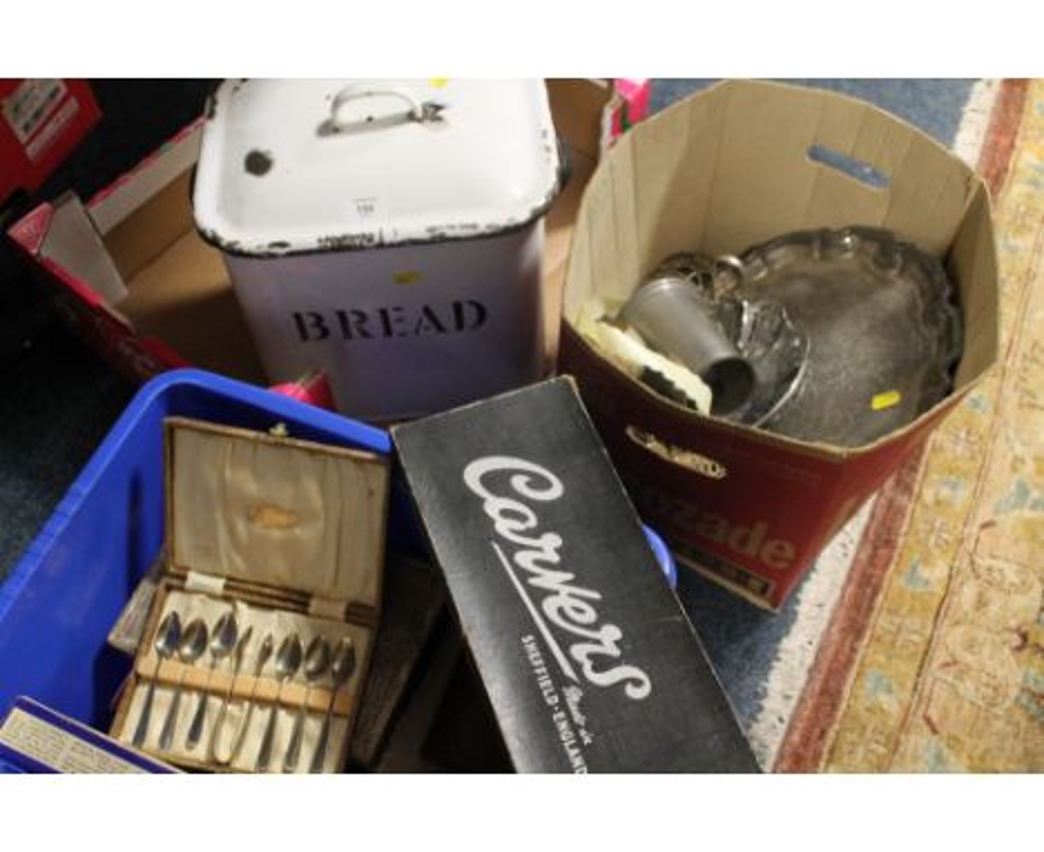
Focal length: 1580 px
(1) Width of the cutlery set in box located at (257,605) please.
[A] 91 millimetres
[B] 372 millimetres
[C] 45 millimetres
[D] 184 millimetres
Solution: D
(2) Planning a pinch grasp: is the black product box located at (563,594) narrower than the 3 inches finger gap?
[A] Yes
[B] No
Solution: B
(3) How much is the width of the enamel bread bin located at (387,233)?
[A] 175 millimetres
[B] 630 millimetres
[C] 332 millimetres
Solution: C
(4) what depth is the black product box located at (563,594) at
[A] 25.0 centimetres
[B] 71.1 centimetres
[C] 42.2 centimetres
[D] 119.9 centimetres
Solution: D
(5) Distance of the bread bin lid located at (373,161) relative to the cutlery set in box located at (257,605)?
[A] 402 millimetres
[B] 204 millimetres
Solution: A
